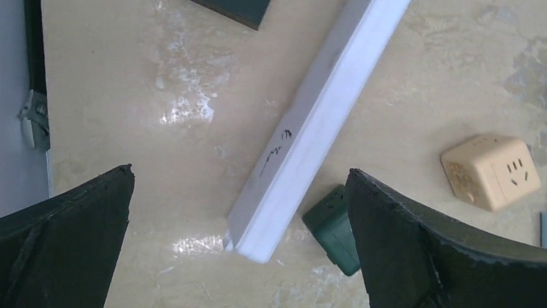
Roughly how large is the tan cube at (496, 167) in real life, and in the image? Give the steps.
Real size ≈ 8.0 cm
Edge pixels: (452, 190), (528, 152)
Size in pixels = √((528 − 452)² + (190 − 152)²) = 85 px
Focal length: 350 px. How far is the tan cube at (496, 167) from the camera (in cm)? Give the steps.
Distance = focal length × real size / size in pixels = 350 × 8.0 / 85 = 32.9 cm
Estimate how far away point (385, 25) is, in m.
0.28
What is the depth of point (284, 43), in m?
0.36
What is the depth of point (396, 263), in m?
0.10
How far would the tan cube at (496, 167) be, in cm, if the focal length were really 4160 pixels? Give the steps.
Distance = focal length × real size / size in pixels = 4160 × 8.0 / 85 = 391.5 cm
